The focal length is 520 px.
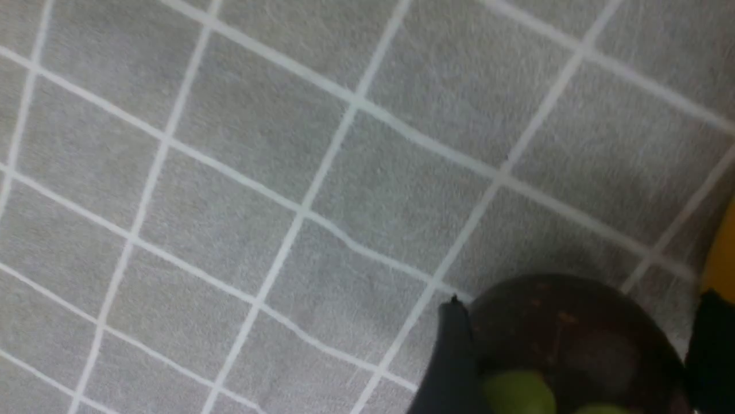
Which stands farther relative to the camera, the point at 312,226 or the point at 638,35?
the point at 312,226

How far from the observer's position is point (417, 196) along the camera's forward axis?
15.5 centimetres

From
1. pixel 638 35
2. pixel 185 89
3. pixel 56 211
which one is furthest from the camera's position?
pixel 56 211

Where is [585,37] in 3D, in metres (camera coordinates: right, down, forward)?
(0.053, -0.046, 0.134)

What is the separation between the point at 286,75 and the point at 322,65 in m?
0.01

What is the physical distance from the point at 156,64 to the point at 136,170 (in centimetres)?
3.5

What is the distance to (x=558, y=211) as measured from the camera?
14.9cm

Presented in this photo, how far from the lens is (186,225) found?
0.17 meters

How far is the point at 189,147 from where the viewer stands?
0.538 feet

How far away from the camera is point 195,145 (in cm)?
16.4

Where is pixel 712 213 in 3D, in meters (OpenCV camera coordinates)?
(0.090, -0.001, 0.141)

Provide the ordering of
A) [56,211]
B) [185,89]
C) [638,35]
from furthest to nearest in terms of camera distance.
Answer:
[56,211]
[185,89]
[638,35]

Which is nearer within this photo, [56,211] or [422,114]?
[422,114]

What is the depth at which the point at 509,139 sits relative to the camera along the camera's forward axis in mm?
145

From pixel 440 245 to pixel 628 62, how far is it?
7.1 centimetres

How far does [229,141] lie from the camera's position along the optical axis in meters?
0.16

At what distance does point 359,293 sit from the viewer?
0.17m

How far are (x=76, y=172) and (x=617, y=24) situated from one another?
0.556 ft

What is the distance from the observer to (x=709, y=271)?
0.14 meters

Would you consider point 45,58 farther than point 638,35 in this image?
Yes

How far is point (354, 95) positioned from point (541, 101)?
52 millimetres

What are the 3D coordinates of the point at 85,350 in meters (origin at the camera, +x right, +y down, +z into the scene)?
(-0.110, 0.050, 0.197)

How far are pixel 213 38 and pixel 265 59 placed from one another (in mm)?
16
